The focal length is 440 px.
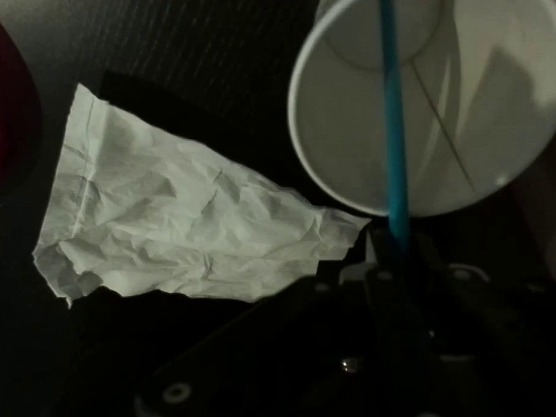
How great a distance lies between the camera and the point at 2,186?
295 mm

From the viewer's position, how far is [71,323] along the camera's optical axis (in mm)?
407

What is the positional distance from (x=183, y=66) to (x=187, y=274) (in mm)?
169

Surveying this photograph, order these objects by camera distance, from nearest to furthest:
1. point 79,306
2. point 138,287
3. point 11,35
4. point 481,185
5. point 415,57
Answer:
point 481,185, point 415,57, point 11,35, point 138,287, point 79,306

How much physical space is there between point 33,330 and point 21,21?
28.1 cm

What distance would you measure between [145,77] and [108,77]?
0.02 metres

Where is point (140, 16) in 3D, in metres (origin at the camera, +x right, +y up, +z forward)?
(-0.069, 0.098, 0.235)

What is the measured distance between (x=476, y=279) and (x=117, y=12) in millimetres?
213

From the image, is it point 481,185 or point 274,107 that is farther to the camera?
point 274,107

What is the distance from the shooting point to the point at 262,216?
0.957 ft

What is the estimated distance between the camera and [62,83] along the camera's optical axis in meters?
0.26

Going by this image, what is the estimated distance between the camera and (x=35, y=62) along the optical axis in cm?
25.4

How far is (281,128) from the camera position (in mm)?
273

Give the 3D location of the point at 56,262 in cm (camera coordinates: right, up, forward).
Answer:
(-15.7, -3.9, 33.3)

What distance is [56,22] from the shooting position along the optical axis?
9.42 inches

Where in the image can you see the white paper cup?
[343,133]

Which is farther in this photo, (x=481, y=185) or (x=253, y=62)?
(x=253, y=62)

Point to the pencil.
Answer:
(395, 127)

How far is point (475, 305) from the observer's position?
0.11m
